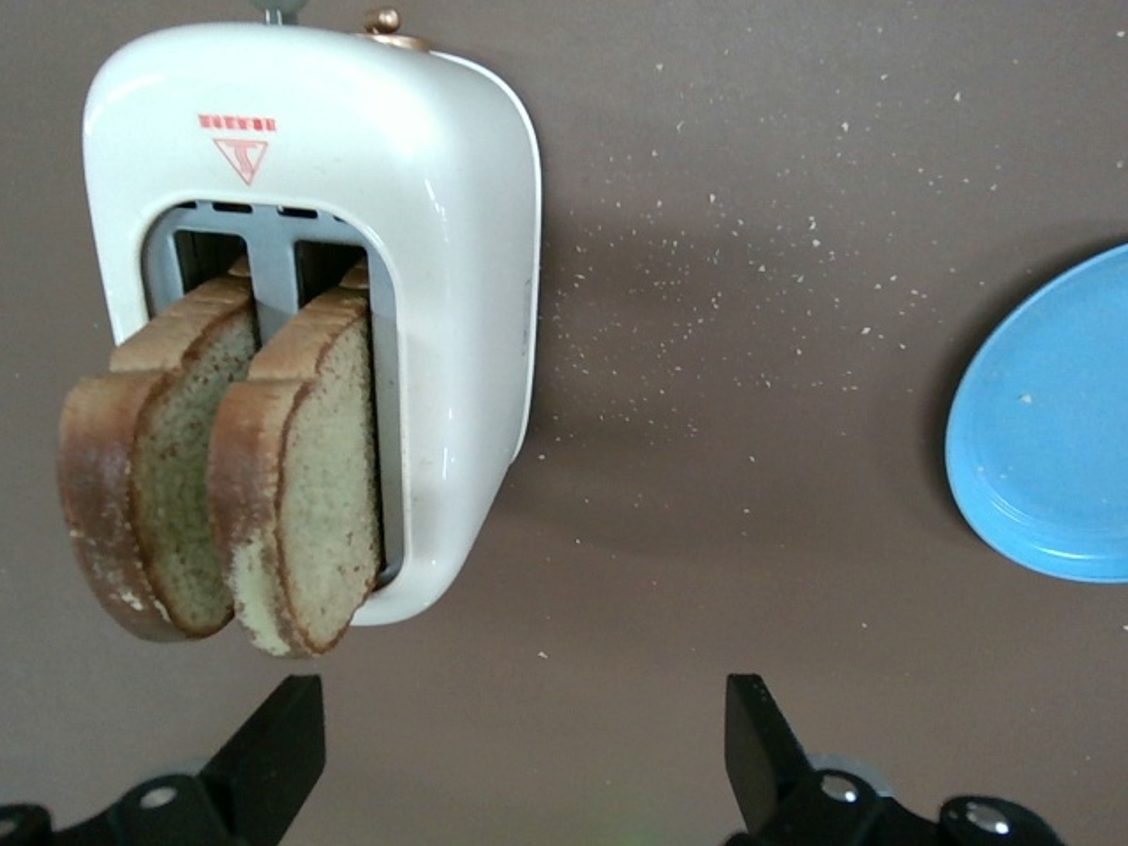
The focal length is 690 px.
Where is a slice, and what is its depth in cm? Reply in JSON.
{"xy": [134, 427], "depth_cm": 18.0}
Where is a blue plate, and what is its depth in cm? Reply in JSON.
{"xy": [1040, 409], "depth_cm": 37.0}
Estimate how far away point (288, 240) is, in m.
0.221
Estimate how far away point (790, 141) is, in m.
0.336
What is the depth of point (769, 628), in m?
0.459
